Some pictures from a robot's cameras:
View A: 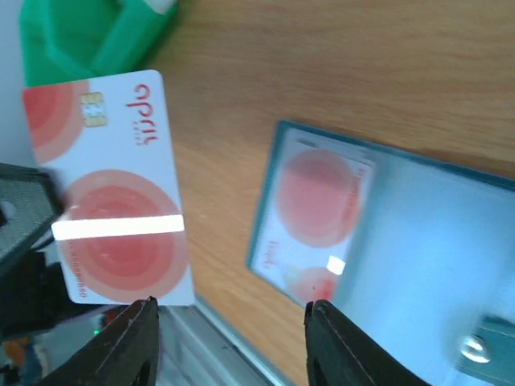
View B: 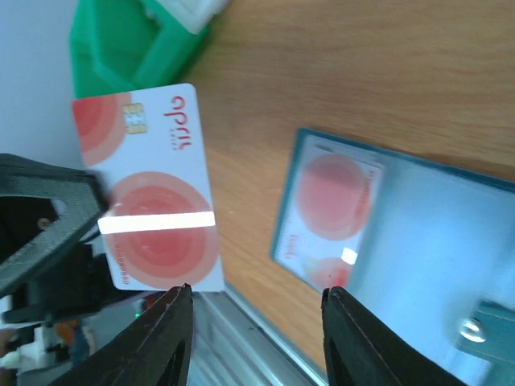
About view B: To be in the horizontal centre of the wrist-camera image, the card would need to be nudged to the right.
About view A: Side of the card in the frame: left.
